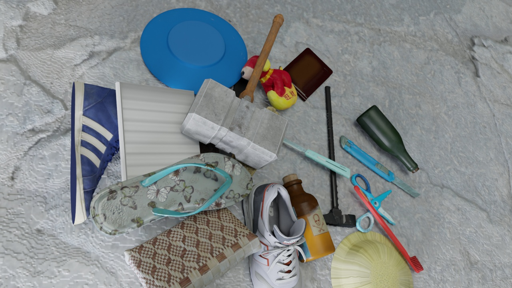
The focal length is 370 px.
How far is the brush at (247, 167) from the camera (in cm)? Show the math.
Edge pixels: (277, 113), (241, 163)
Real span across the view ≈ 12.0 cm
Span in pixels = √((277 - 241)² + (163 - 113)²) = 62 px
Distance = focal length · real span / span in pixels = 370 · 12.0 / 62 = 71.6 cm
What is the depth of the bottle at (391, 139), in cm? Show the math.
Edge pixels: (364, 111), (415, 172)
Real span across the view ≈ 17.8 cm
Span in pixels = √((415 - 364)² + (172 - 111)²) = 80 px
Distance = focal length · real span / span in pixels = 370 · 17.8 / 80 = 82.3 cm
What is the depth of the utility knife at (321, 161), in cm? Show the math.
Edge pixels: (283, 140), (350, 174)
Real span across the view ≈ 15.5 cm
Span in pixels = √((350 - 283)² + (174 - 140)²) = 75 px
Distance = focal length · real span / span in pixels = 370 · 15.5 / 75 = 76.5 cm
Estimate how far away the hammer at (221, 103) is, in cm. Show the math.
Edge pixels: (283, 17), (219, 149)
Real span across the view ≈ 27.4 cm
Span in pixels = √((283 - 219)² + (149 - 17)²) = 147 px
Distance = focal length · real span / span in pixels = 370 · 27.4 / 147 = 69.0 cm
